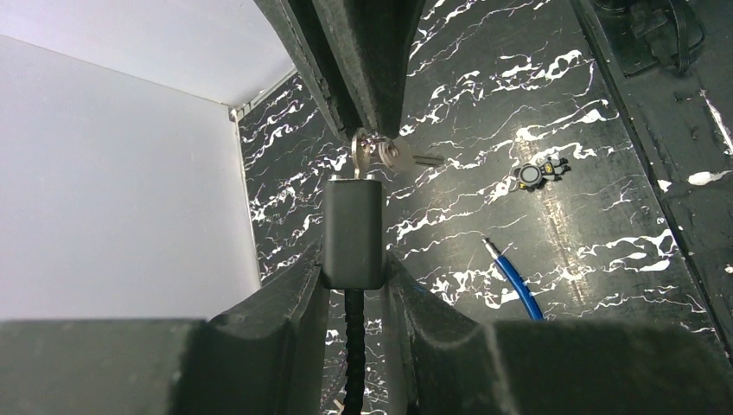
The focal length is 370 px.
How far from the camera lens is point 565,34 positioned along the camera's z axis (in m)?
0.46

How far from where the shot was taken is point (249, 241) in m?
0.86

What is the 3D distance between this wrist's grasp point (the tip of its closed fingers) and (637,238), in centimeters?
39.1

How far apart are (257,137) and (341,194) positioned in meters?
0.81

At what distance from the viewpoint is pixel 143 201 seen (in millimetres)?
717

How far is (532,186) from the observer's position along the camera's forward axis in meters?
0.46

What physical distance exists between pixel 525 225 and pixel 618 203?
4.04 inches

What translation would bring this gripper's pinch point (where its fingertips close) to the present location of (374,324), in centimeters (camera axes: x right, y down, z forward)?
(2.7, 16.9, 46.4)

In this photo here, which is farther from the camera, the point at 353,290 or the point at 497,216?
the point at 497,216

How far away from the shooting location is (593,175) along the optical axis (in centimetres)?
42.9

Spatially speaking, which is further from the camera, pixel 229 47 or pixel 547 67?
pixel 229 47

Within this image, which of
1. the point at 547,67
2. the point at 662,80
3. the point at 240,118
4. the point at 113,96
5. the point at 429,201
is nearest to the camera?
the point at 662,80

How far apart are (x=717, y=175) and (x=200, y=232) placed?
80.8 cm

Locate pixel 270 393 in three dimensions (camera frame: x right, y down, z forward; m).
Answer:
(-0.013, 0.028, 0.056)

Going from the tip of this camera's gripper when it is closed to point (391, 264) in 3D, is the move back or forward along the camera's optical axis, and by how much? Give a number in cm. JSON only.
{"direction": "back", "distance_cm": 2.9}

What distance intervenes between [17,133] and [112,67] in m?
0.23

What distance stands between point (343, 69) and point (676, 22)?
1.509 ft

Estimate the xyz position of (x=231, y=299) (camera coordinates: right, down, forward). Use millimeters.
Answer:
(-267, 184, 774)

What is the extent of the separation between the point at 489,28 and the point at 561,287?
0.36m

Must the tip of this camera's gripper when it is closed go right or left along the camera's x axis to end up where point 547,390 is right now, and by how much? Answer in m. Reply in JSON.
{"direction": "right", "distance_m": 0.018}

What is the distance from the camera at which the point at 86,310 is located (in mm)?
592

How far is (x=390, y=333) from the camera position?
104 mm

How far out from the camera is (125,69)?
2.505 feet

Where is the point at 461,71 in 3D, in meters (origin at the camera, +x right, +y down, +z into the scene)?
(0.148, -0.204, 0.544)

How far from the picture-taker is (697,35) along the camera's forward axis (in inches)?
14.76

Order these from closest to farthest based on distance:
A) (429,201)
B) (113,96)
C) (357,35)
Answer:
1. (357,35)
2. (429,201)
3. (113,96)
